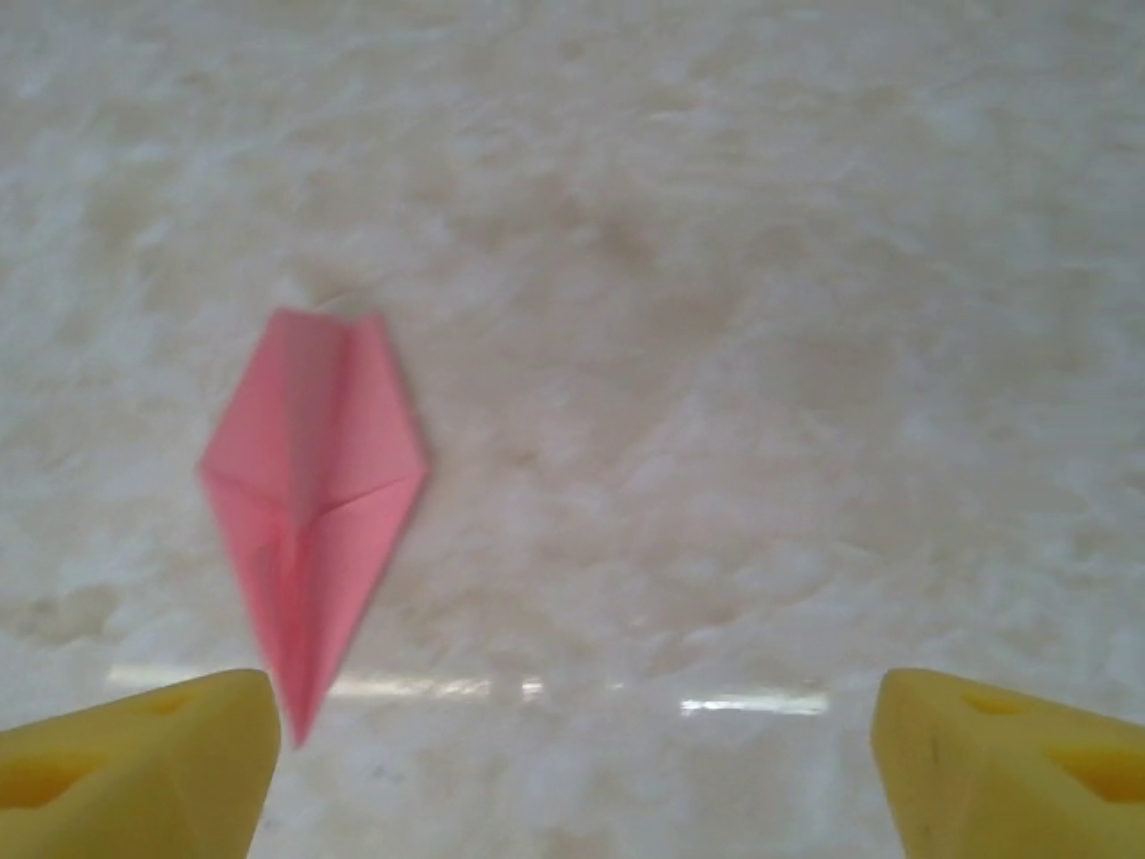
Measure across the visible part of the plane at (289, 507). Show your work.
Physical span: about 10.3 cm
Edges: (200, 466), (388, 554)
Span in pixels = sqrt((388 - 200)^2 + (554 - 466)^2) = 208 px
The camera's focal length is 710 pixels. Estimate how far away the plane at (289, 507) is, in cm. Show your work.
Depth = focal length * physical span / span in pixels = 710 * 10.3 / 208 = 35.2 cm
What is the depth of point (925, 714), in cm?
8.0
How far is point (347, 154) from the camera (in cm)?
39.2
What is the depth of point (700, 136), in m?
0.40
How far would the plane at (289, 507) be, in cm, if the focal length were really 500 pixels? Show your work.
Depth = focal length * physical span / span in pixels = 500 * 10.3 / 208 = 24.8 cm
